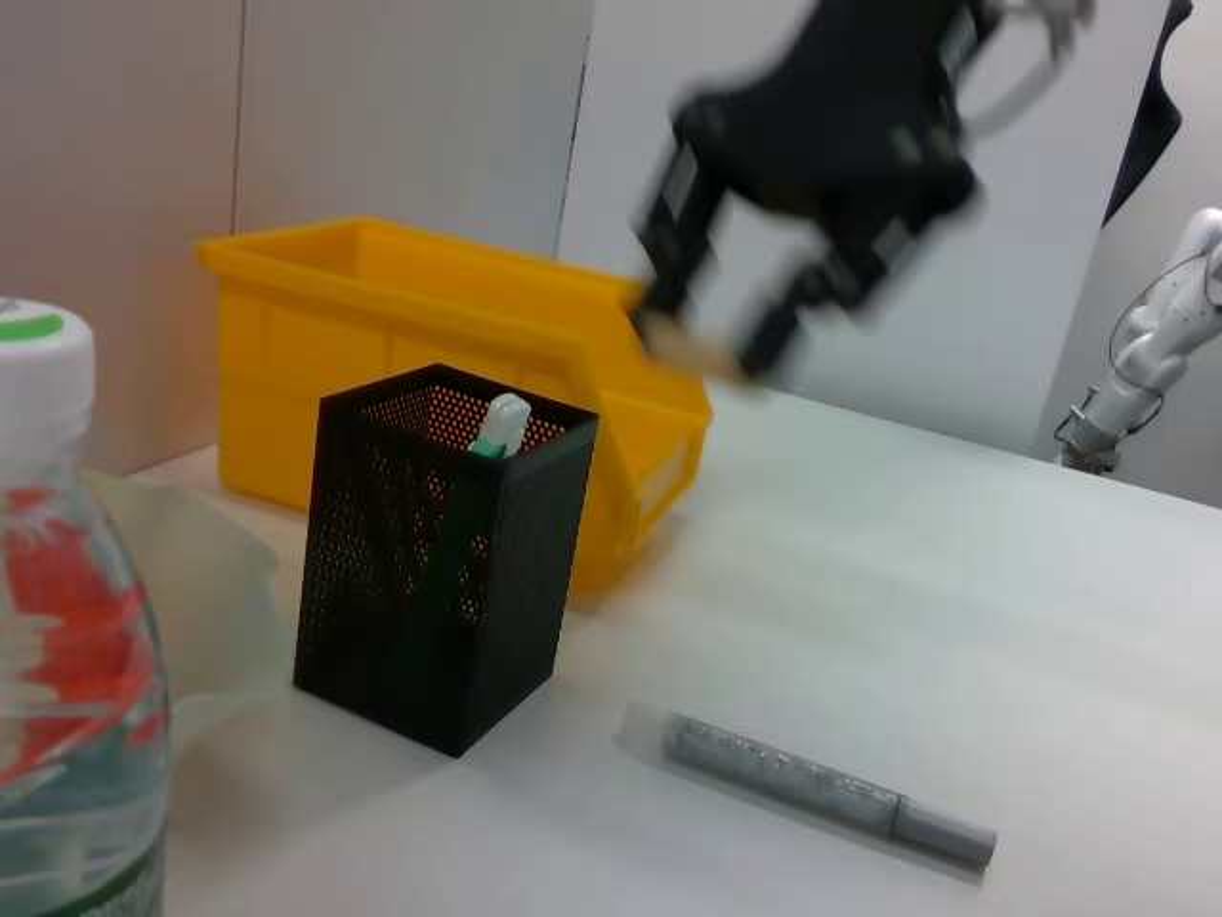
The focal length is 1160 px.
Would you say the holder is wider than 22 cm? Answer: no
